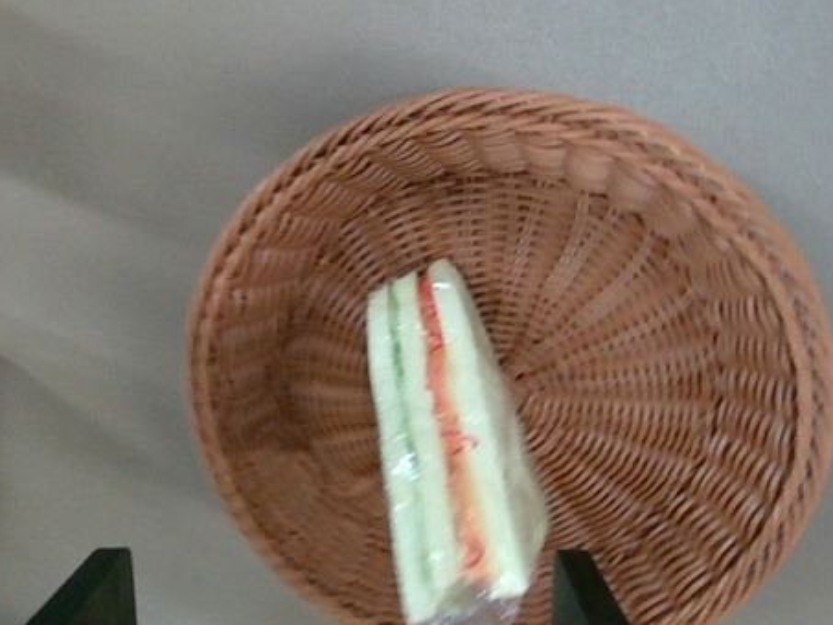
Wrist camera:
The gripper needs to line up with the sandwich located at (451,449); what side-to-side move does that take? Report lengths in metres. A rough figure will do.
Maybe 0.03 metres right.
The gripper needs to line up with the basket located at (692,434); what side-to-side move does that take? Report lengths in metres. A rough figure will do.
Maybe 0.16 metres right.
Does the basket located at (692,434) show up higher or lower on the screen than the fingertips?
The basket located at (692,434) is higher in the picture.
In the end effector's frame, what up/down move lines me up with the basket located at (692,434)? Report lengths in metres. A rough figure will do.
The gripper should go 0.03 metres down.
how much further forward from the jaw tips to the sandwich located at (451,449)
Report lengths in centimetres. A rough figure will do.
That'd be 13 centimetres.
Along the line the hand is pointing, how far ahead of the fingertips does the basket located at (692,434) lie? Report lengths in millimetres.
185 millimetres more.
